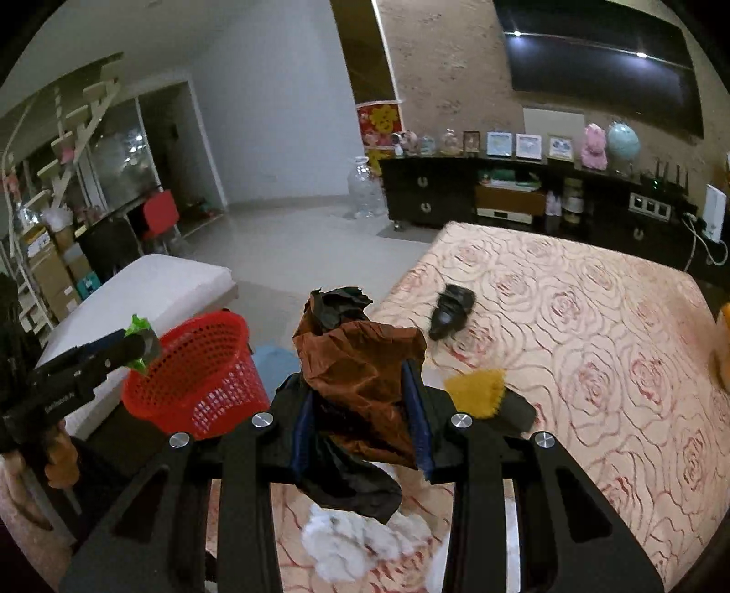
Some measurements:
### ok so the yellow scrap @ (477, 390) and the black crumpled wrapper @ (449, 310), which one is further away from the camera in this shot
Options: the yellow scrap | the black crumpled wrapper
the black crumpled wrapper

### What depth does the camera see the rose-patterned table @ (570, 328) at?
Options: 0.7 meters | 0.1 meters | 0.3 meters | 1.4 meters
0.3 meters

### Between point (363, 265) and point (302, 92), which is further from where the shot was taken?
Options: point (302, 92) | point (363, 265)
point (302, 92)

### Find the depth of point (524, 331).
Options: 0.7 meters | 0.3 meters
0.3 meters

